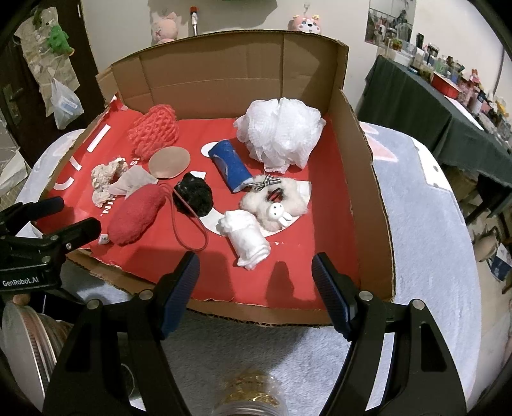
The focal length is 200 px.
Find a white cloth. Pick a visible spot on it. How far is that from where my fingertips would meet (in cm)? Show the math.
Where the fingertips would meet: pixel (255, 258), depth ≈ 12.9 cm
White cloth: pixel (239, 224), depth ≈ 16.0 cm
Ahead = object depth - fingertip depth = 16.0 - 12.9 = 3.1 cm
Right of the fingertips ≈ -1.3 cm
Down from the fingertips ≈ -2.0 cm
Straight-line distance = √(ahead² + right² + down²) = √(3.1² + (-1.3)² + (-2.0)²) = 3.9 cm
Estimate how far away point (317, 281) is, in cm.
10.0
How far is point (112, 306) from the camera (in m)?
0.063
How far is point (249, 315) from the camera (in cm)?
11.0
